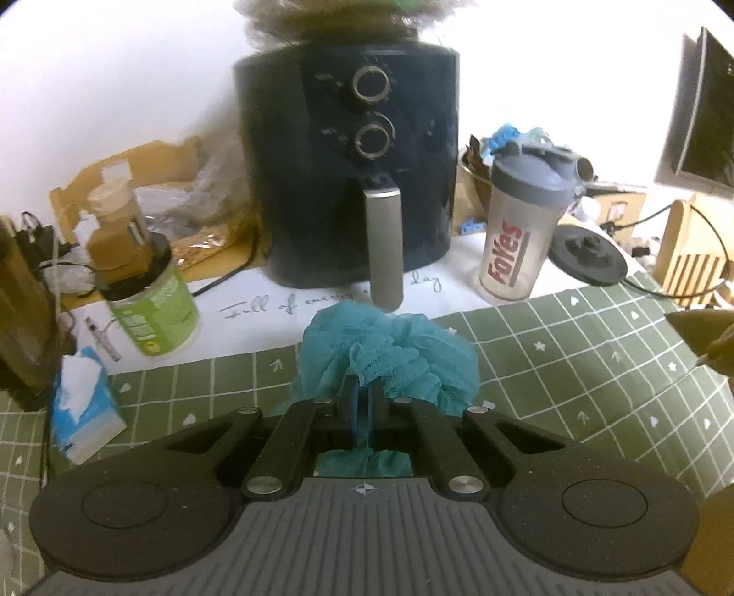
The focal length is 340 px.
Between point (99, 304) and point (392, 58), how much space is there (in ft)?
1.64

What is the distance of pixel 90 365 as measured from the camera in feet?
0.85

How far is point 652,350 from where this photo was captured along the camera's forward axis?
31.2cm

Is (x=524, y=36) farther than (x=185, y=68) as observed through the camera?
Yes

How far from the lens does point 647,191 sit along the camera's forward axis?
794 millimetres

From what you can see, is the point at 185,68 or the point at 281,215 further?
the point at 185,68

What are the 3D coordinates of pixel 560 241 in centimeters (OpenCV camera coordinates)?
(29.8, -9.5, 45.2)

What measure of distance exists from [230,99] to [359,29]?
0.41 meters

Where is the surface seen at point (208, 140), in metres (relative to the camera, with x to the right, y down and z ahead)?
(-0.285, -0.303, 0.531)

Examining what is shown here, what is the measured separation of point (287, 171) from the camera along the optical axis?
0.971 ft

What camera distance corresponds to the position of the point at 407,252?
15.31 inches

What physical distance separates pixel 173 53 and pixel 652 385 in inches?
34.81

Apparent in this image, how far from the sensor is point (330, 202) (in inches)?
12.23

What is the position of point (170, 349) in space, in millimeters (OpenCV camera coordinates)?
(-213, 50, 333)

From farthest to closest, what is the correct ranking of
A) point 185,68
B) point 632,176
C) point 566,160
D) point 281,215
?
point 632,176
point 185,68
point 281,215
point 566,160

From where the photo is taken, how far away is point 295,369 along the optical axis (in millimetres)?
327

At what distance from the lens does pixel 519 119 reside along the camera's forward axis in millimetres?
626

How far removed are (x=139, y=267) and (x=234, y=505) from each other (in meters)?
0.29

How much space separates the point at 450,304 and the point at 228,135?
0.47 m

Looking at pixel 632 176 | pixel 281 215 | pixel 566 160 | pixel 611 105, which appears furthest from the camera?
pixel 632 176

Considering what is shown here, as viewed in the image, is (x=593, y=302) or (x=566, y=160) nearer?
(x=566, y=160)

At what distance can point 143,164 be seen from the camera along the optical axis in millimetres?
531

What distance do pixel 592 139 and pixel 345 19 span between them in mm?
802
